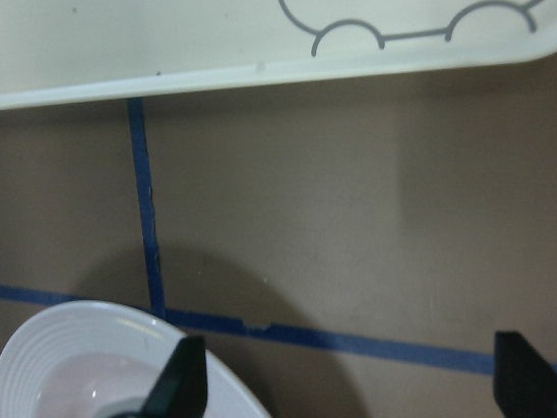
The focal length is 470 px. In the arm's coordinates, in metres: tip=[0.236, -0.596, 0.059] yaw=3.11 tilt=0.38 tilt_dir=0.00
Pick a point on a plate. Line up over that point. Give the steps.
Plate: at (84, 359)
Spot straight below the gripper: (386, 284)
Offset right in the picture ~ -0.162 m
Offset up in the picture ~ -0.052 m
Picture right, in the arm's axes = (cos(yaw), sin(yaw)) = (cos(3.11), sin(3.11)) = (-1.000, 0.032)
Picture up, in the arm's axes = (-sin(yaw), cos(yaw)) = (-0.032, -1.000)
Move = offset right * picture right + offset up * picture up = -0.162 * (-1.000, 0.032) + (-0.052) * (-0.032, -1.000) = (0.164, 0.047) m
New position = tip + move = (0.236, -0.596) + (0.164, 0.047) = (0.400, -0.549) m
Distance to move = sqrt(0.164**2 + 0.047**2) = 0.171 m
Lined up to begin with (within 0.02 m)? 0.171 >= 0.02, so no
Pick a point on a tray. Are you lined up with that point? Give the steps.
Tray: at (101, 13)
Spot straight below the gripper: (386, 284)
Offset right in the picture ~ -0.148 m
Offset up in the picture ~ 0.133 m
Picture right, in the arm's axes = (cos(yaw), sin(yaw)) = (cos(3.11), sin(3.11)) = (-1.000, 0.032)
Picture up, in the arm's axes = (-sin(yaw), cos(yaw)) = (-0.032, -1.000)
Move = offset right * picture right + offset up * picture up = -0.148 * (-1.000, 0.032) + 0.133 * (-0.032, -1.000) = (0.144, -0.138) m
New position = tip + move = (0.236, -0.596) + (0.144, -0.138) = (0.380, -0.734) m
Distance to move = sqrt(0.144**2 + (-0.138)**2) = 0.199 m
Lined up (within 0.02 m)? 0.199 >= 0.02, so no
